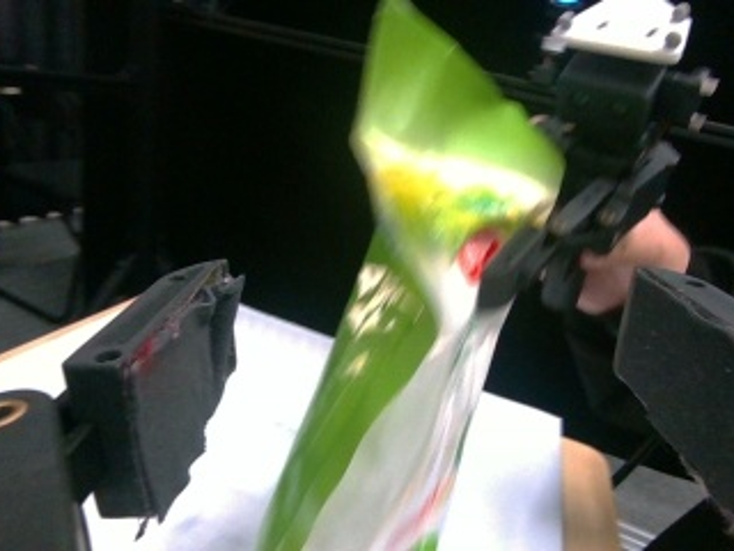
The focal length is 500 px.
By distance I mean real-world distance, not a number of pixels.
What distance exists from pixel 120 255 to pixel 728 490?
159.9 cm

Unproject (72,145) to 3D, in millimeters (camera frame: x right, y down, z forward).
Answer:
(-1168, -515, 1983)

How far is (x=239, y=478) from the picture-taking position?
0.376 metres

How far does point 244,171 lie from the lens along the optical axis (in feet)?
3.987

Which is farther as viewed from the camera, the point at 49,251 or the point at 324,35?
the point at 49,251

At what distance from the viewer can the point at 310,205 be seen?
3.830 ft

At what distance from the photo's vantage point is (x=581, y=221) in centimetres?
21.5

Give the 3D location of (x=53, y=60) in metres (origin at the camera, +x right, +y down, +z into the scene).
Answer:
(-1.392, -0.956, 2.223)

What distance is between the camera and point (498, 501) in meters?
0.407

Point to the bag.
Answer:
(411, 311)

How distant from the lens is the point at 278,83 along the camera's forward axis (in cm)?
112.6

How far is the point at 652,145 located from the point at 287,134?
1.010 m

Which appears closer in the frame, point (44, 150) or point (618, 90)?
point (618, 90)

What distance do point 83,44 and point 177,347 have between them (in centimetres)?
144.0

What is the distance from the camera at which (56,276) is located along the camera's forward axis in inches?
76.06

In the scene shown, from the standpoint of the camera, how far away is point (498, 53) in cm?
109.3

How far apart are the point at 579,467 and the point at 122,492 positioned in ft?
1.677

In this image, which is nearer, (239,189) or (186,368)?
(186,368)
